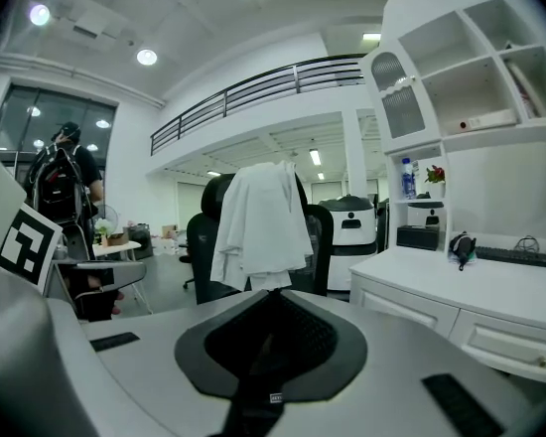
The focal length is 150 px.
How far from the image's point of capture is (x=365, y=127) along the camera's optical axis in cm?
224.8

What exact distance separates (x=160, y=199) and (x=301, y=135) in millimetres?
4100

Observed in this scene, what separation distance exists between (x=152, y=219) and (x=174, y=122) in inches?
103.60

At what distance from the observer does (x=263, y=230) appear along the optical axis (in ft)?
1.359

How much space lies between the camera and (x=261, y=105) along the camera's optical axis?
212.3 cm

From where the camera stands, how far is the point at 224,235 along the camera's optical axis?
437 millimetres

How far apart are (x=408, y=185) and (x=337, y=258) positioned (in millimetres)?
803

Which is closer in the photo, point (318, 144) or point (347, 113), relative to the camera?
point (347, 113)

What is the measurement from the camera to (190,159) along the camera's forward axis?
3.168m

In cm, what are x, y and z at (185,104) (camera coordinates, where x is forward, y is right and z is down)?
(293.7, -226.2, -288.7)

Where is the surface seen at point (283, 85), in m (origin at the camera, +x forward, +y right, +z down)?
(2.163, 0.176, -2.406)

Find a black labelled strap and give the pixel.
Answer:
[262, 400]

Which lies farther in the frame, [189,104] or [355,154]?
[189,104]

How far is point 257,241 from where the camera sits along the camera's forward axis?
1.358ft

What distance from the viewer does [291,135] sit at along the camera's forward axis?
2869mm

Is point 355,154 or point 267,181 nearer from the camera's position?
point 267,181

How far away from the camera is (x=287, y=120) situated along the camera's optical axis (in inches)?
80.75

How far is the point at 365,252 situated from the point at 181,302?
1.892m
